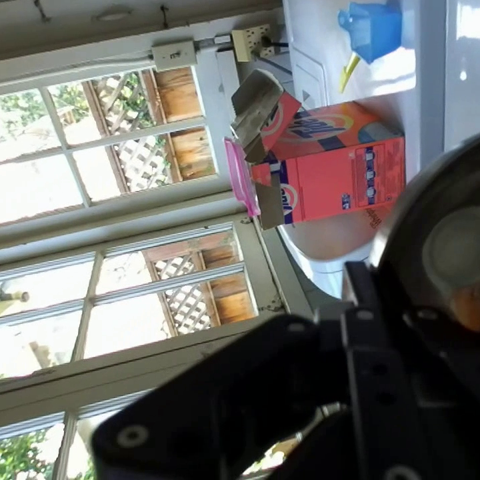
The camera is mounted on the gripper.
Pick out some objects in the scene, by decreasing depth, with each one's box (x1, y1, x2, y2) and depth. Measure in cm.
- white power outlet: [231, 24, 275, 62], 139.5 cm
- white power outlet: [152, 41, 197, 71], 136.7 cm
- pink plastic object: [225, 138, 261, 217], 72.3 cm
- pink detergent box: [233, 71, 405, 229], 67.4 cm
- blue object: [338, 3, 402, 63], 61.2 cm

